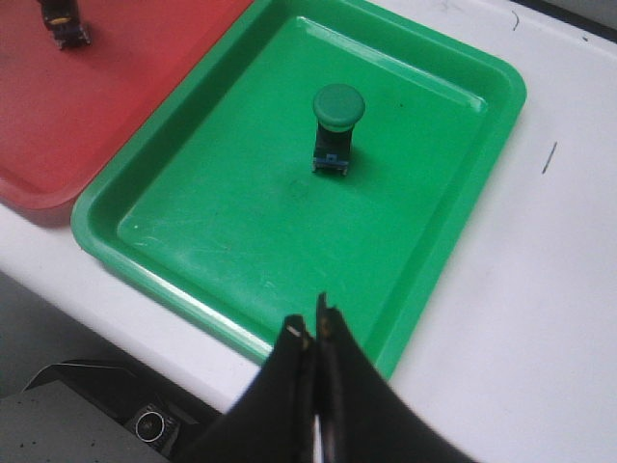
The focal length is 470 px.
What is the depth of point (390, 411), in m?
0.072
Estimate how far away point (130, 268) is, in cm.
33.8
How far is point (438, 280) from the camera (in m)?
0.368
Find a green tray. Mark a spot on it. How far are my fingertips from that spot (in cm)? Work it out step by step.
Where the fingertips would meet: at (317, 350), depth ≈ 11.7 cm
Green tray: at (210, 212), depth ≈ 38.4 cm
Ahead = object depth - fingertip depth = 38.4 - 11.7 = 26.7 cm
Right of the fingertips ≈ -8.0 cm
Down from the fingertips ≈ -3.8 cm
Distance = sqrt(ahead^2 + right^2 + down^2) = sqrt(26.7^2 + (-8.0)^2 + (-3.8)^2) = 28.1 cm
